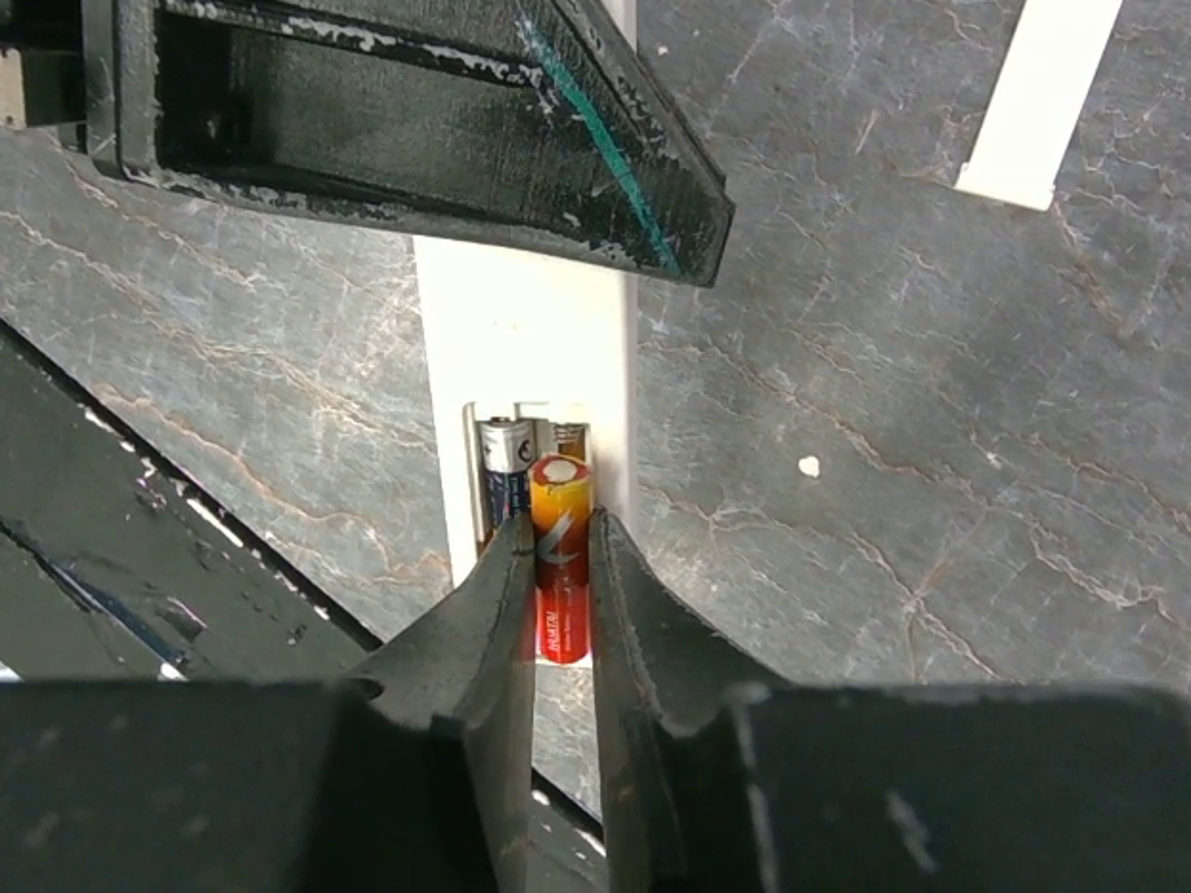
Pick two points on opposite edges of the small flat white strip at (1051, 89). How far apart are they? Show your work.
Actual size ≈ 2.5 cm
Edge pixels: (1000, 71), (1085, 102)
Apparent size = √((1085 − 1000)² + (102 − 71)²) = 90 px
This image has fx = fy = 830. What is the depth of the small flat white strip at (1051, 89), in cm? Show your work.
Depth = focal length × actual size / apparent size = 830 × 2.5 / 90 = 23.1 cm
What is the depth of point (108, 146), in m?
0.109
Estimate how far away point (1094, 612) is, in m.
0.258
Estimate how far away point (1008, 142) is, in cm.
23.4
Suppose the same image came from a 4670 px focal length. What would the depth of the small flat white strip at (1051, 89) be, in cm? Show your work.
Depth = focal length × actual size / apparent size = 4670 × 2.5 / 90 = 129.7 cm
